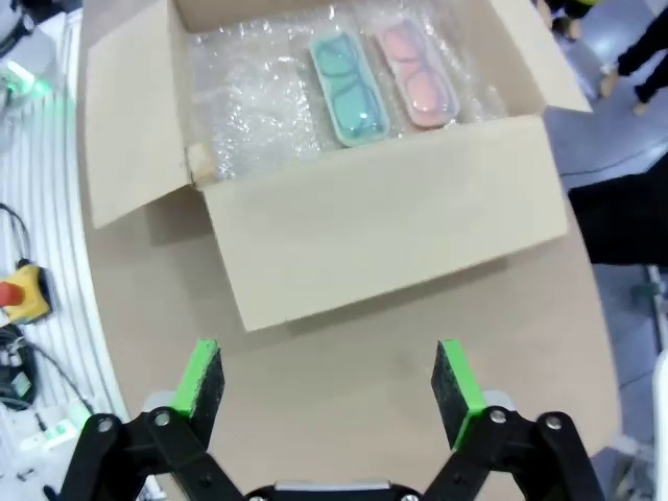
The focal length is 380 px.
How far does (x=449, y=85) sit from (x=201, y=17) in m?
0.321

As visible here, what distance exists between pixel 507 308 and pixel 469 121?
0.756 feet

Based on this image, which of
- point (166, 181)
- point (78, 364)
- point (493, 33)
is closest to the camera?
point (166, 181)

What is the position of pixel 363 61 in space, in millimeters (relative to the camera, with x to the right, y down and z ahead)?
(35, -239, 415)

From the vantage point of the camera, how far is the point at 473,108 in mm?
423

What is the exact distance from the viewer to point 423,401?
15.23 inches

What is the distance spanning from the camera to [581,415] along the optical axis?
392 millimetres

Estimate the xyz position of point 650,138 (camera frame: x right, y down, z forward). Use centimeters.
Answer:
(173.9, -65.7, 146.1)

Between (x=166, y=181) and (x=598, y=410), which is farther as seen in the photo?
(x=598, y=410)

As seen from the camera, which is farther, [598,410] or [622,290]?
[622,290]

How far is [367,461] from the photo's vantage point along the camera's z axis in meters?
0.373

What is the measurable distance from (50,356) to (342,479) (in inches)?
20.54

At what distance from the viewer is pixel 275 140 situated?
0.411 meters

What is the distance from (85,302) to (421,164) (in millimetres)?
551

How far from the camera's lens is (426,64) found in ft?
1.394

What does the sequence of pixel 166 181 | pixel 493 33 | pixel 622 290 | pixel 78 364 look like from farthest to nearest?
pixel 622 290, pixel 78 364, pixel 493 33, pixel 166 181

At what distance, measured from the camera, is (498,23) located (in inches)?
14.11

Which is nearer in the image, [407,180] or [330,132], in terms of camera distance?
[407,180]

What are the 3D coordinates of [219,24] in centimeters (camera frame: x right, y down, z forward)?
(-14.5, -29.4, 39.6)

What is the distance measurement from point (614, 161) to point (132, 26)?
1913 mm

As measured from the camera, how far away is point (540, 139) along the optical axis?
0.335 m

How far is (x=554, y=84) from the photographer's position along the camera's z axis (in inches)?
13.51

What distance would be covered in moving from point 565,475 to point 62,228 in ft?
2.337
